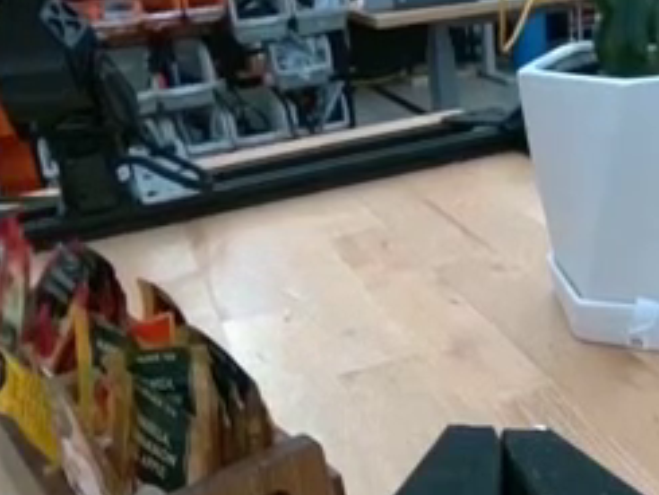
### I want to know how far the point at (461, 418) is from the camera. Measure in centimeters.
~40.6 cm

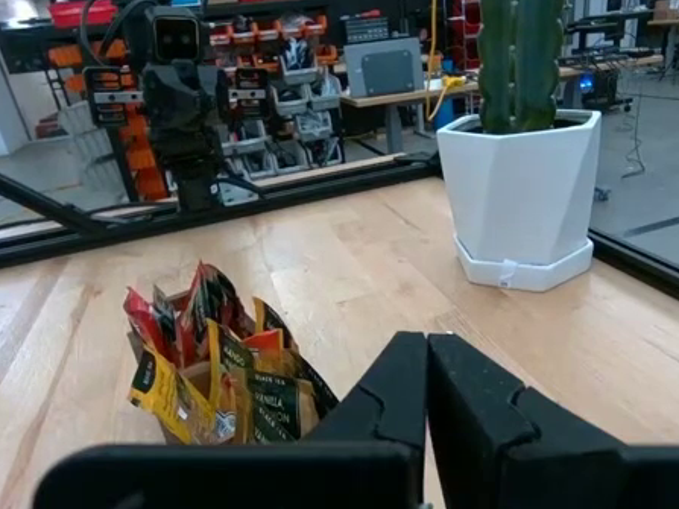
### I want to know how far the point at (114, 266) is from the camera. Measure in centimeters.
~62.0 cm

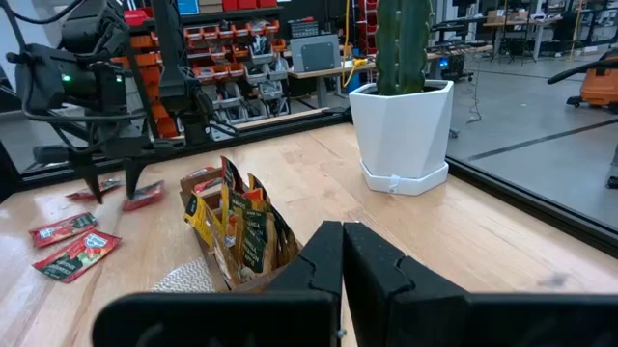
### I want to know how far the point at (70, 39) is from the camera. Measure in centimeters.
~42.5 cm

